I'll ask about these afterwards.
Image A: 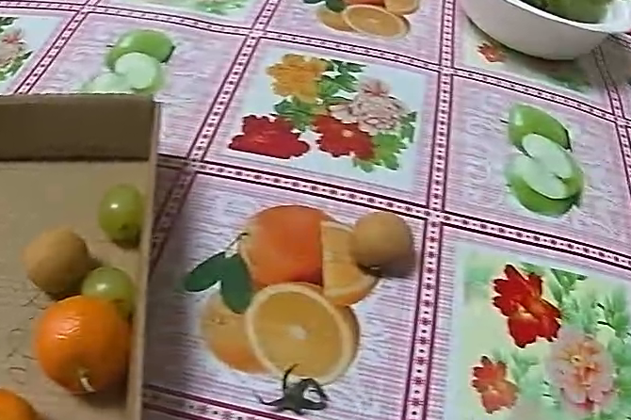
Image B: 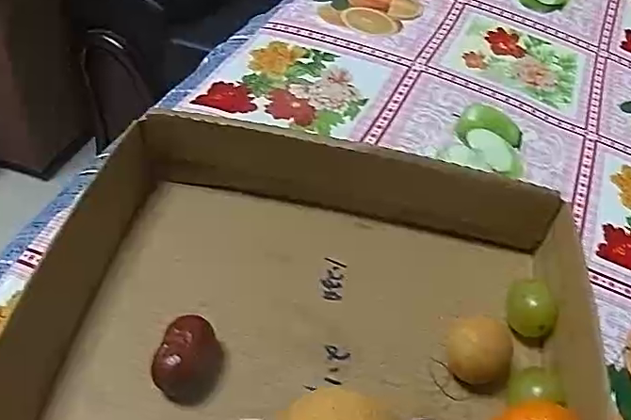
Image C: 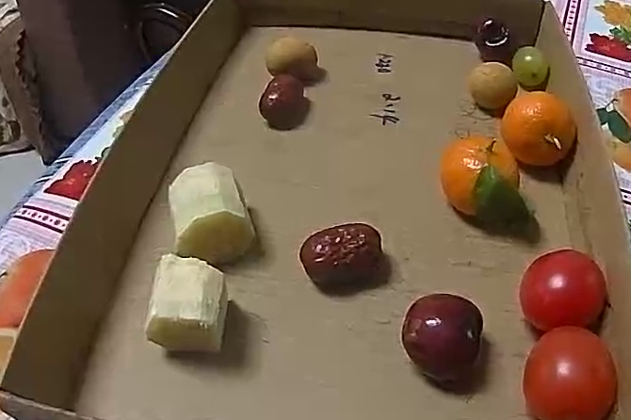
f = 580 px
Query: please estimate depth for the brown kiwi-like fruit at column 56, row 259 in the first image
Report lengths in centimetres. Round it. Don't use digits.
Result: twenty-one centimetres
